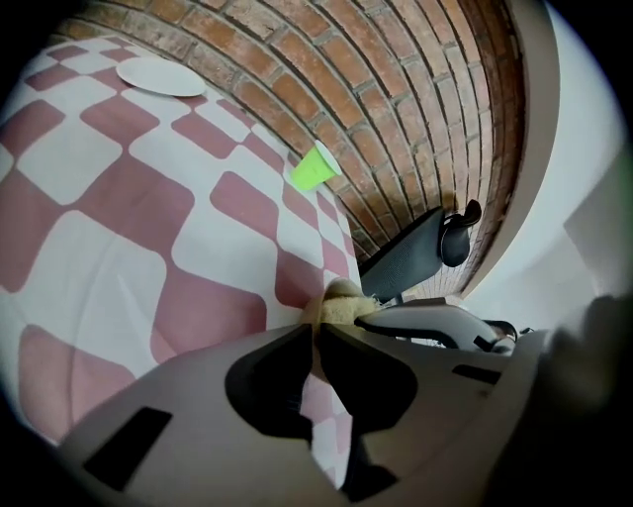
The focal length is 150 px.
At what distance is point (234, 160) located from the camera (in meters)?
0.17

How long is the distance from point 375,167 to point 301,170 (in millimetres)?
232

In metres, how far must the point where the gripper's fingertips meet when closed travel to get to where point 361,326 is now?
0.04

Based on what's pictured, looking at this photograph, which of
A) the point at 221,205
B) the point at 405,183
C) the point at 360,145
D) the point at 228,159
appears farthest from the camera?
the point at 405,183

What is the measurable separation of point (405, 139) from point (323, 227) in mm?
312

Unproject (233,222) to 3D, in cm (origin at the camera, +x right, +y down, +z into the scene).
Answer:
(-8.6, -3.3, 13.9)

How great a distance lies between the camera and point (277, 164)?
0.25m

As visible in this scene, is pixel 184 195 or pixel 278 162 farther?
pixel 278 162

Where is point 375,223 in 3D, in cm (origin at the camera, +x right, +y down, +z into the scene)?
(22.1, -12.2, 55.6)

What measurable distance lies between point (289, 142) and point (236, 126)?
136mm

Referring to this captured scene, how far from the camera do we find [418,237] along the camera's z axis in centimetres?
38.7

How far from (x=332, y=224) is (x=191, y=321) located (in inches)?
12.31

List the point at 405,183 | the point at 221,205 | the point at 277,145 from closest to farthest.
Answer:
the point at 221,205, the point at 277,145, the point at 405,183

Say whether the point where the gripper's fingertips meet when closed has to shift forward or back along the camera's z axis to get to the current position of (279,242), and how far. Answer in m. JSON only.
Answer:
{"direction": "forward", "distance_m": 0.072}

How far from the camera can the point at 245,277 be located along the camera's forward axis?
129mm

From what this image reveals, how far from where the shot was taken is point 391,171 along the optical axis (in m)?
0.37

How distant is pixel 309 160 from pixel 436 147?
0.37 m

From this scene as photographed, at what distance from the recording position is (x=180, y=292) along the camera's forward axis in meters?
0.08

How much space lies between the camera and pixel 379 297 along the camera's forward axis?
67.5 cm

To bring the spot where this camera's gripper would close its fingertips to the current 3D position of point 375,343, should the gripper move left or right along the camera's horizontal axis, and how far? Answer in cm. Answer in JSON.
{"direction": "right", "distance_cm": 2.1}

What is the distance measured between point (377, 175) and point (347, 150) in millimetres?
119

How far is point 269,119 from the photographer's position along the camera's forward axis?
0.25m

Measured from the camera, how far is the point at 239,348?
61mm

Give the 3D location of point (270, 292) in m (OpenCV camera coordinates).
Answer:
(-0.048, 0.038, 0.144)

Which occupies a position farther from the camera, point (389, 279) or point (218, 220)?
point (389, 279)

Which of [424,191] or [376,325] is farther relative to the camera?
[424,191]

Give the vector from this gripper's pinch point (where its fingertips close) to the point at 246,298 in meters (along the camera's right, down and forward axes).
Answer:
(-0.071, -0.015, 0.012)
